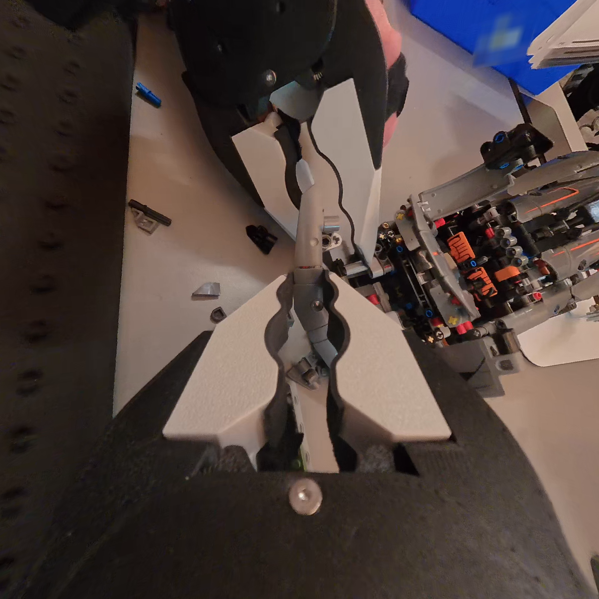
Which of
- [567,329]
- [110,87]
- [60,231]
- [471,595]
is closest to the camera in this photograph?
[471,595]

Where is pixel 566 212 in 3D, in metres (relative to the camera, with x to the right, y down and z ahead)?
(0.195, -0.063, 0.199)

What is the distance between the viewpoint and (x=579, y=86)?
170.4 cm

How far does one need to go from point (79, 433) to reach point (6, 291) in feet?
0.225

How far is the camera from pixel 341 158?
14.4 cm

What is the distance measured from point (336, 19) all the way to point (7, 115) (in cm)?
16.4

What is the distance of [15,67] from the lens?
0.153 m

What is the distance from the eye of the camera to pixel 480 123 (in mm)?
364

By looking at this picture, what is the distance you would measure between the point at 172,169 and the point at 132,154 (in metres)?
0.024

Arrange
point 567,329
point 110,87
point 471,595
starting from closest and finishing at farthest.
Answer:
point 471,595 < point 110,87 < point 567,329

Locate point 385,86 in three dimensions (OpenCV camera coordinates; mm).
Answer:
(37, -92, 121)

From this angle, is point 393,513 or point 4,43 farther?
point 4,43

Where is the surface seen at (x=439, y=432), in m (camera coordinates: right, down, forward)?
(0.032, 0.030, 0.063)

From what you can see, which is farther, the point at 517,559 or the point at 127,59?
the point at 127,59

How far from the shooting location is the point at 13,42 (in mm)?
156

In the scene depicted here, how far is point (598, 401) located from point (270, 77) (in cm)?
42.0

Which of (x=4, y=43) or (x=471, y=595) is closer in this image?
(x=471, y=595)

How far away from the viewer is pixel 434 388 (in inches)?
2.87

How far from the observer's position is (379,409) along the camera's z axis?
68 mm

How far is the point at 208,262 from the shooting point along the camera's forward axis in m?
0.181

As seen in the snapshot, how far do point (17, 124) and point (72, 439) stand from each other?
155 millimetres

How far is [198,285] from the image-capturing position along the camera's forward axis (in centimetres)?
17.4

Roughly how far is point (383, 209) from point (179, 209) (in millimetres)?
171
